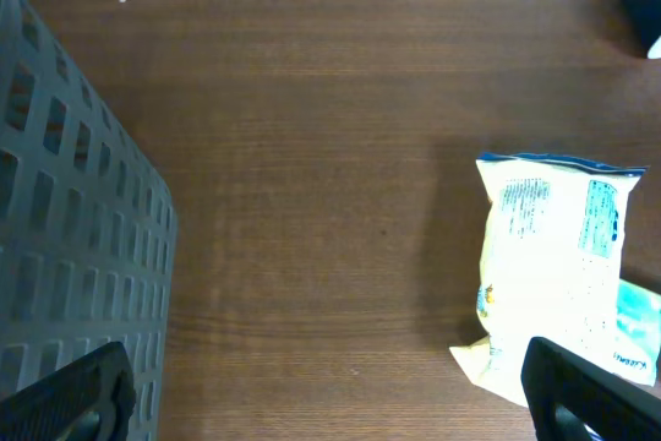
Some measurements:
**Is the fingertip distance to the grey perforated basket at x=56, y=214 shorter than 3 inches? Yes or no?**
no

